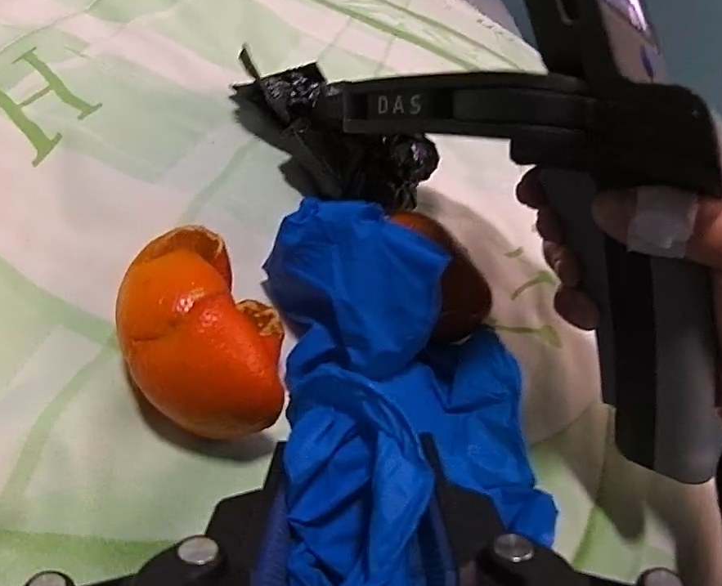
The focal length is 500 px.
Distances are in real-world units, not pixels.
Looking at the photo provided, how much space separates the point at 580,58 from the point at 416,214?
105mm

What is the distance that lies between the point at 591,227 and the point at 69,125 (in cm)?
22.0

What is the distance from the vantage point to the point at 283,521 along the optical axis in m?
0.09

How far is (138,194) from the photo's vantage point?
0.608 ft

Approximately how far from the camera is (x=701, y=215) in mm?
114

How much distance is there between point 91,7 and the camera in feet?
0.89

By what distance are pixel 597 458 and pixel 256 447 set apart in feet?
0.51

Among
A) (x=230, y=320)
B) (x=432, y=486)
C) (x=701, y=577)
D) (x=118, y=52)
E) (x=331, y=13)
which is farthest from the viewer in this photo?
(x=331, y=13)

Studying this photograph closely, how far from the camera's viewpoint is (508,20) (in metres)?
1.12

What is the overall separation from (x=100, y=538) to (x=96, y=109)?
194 millimetres

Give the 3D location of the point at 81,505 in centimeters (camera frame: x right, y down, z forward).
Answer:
(-7.3, 5.4, 10.8)

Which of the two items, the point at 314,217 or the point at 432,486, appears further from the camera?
the point at 314,217

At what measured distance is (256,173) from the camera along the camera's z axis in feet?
0.74

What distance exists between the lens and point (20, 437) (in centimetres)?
11.1

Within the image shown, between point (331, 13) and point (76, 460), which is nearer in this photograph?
point (76, 460)

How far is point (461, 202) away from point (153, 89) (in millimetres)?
187

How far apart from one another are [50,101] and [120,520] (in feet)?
0.65

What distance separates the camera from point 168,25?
29.4 centimetres

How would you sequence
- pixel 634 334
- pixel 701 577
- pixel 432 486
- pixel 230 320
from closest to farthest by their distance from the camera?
1. pixel 432 486
2. pixel 230 320
3. pixel 634 334
4. pixel 701 577

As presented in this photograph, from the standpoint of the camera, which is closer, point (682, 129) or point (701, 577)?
point (682, 129)

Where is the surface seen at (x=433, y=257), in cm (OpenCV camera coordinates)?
(2.3, -1.1, 15.5)

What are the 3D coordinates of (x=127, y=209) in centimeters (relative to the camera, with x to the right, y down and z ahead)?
(-9.0, -3.4, 17.9)

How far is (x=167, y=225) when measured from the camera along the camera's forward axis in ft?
0.59
